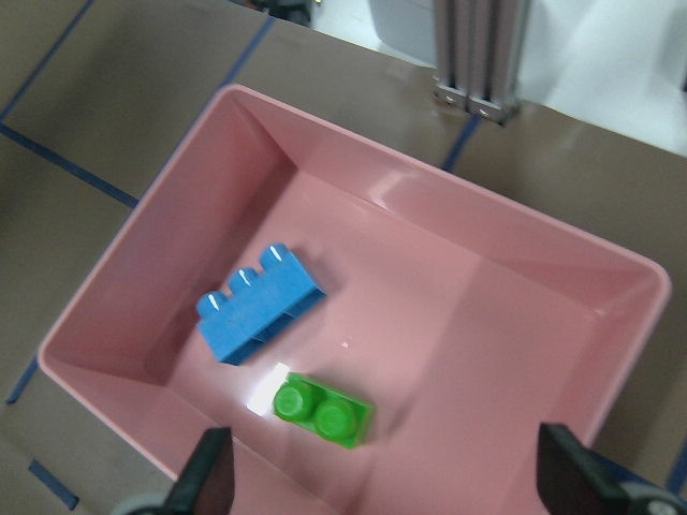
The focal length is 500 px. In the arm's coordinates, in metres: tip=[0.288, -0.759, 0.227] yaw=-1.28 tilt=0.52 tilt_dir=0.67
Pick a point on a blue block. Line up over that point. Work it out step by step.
Blue block: at (237, 324)
Going straight down, the gripper lands at: (430, 443)
Gap right in the picture: about -0.137 m
Gap up in the picture: about 0.089 m
Picture right, in the arm's axes = (cos(yaw), sin(yaw)) = (cos(-1.28), sin(-1.28)) = (0.287, -0.958)
Picture up, in the arm's axes = (-sin(yaw), cos(yaw)) = (0.958, 0.287)
Move = gap right * picture right + gap up * picture up = -0.137 * (0.287, -0.958) + 0.089 * (0.958, 0.287) = (0.046, 0.157) m
Goal = tip + move = (0.288, -0.759) + (0.046, 0.157) = (0.334, -0.602) m
Distance to move = sqrt(0.046^2 + 0.157^2) = 0.164 m
Lined up before moving (within 0.02 m)? 0.164 >= 0.02, so no
